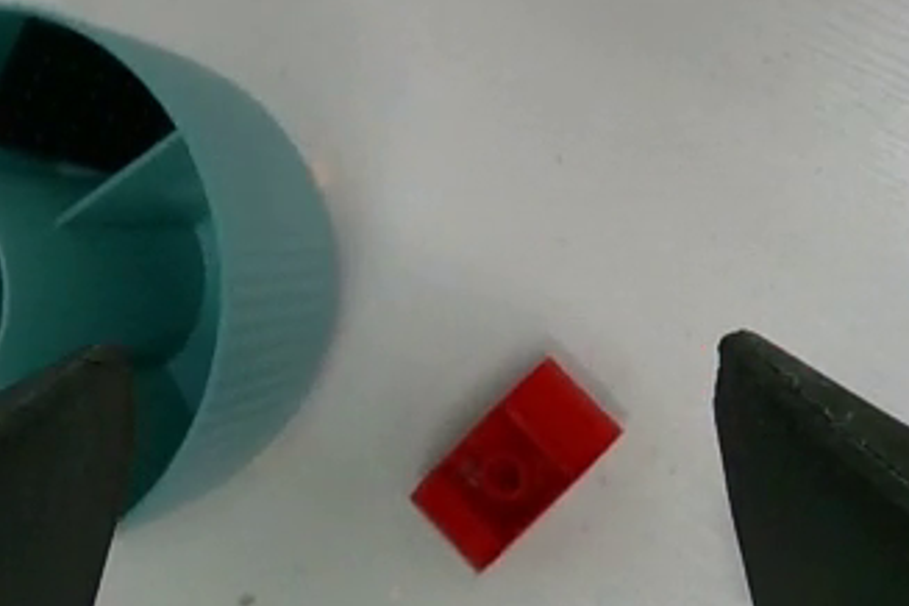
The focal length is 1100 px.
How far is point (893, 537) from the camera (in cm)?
8.8
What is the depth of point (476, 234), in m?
0.344
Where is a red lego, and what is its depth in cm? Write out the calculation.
Position in the image: (540, 440)
Endpoints: (446, 533), (585, 394)
Span in the image = sqrt((585 - 446)^2 + (533 - 394)^2) = 197 px
Actual span ≈ 5.8 cm
Distance = focal length * actual span / span in the image = 1100 * 5.8 / 197 = 32.4 cm
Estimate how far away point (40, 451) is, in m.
0.116
